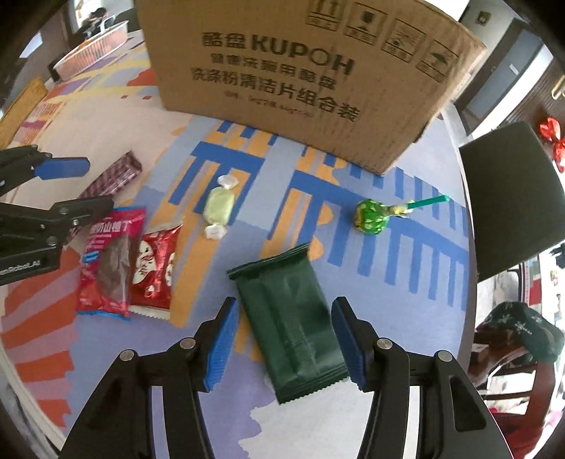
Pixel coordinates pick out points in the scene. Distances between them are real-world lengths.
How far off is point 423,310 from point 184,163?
22.7 centimetres

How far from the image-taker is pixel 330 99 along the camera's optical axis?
0.396 feet

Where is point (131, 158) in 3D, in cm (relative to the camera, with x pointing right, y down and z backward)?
(-13.2, -7.3, -14.2)

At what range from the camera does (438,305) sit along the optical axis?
0.146 meters

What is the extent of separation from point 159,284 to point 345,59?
17.0cm

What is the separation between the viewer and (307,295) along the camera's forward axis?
12.6 centimetres

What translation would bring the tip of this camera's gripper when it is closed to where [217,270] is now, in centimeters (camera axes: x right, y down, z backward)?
(-4.5, -1.9, -0.5)

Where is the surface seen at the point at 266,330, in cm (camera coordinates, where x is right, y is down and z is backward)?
(-1.1, 5.0, -11.9)

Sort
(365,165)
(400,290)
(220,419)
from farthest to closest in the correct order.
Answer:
(365,165)
(400,290)
(220,419)

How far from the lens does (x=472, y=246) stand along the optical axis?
0.170 meters

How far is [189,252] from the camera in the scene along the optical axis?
135 millimetres

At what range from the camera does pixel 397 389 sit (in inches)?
1.96

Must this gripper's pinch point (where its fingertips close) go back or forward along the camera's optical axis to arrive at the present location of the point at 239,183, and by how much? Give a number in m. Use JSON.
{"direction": "forward", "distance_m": 0.027}

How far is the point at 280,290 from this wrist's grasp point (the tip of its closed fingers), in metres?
0.011

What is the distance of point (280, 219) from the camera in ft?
0.496

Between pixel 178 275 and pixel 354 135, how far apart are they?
0.524ft

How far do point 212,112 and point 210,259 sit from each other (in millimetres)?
137

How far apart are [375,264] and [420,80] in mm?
129

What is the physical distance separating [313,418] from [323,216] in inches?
5.71

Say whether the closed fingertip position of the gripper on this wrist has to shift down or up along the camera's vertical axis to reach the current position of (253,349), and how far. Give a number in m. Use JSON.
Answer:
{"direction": "down", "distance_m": 0.029}

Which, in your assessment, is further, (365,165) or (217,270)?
(365,165)

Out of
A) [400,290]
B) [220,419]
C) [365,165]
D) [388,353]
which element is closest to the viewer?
[388,353]

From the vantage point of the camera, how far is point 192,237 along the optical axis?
139 mm

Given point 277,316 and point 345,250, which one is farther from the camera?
point 345,250

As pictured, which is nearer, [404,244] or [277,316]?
[277,316]

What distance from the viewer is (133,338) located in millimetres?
110

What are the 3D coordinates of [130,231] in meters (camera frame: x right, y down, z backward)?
(-0.103, -0.008, -0.117)
